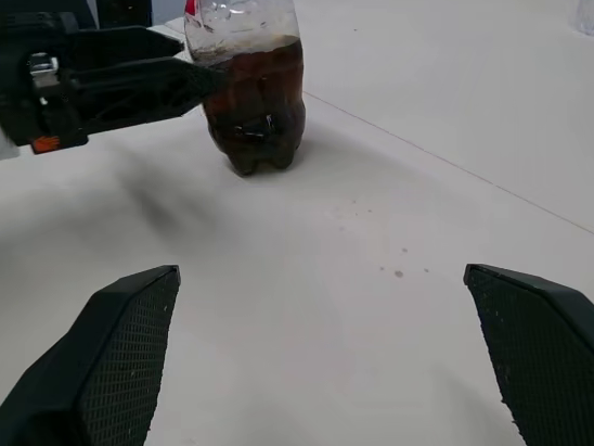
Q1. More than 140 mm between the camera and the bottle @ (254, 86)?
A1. Yes.

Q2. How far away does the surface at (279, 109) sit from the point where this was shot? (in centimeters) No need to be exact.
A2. I'd estimate 29 cm.

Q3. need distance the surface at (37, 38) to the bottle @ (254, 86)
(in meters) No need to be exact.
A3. ~0.12 m

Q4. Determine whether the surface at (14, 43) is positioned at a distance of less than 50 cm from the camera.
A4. Yes.

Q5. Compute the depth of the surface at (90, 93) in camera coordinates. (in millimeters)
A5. Its depth is about 194 mm.

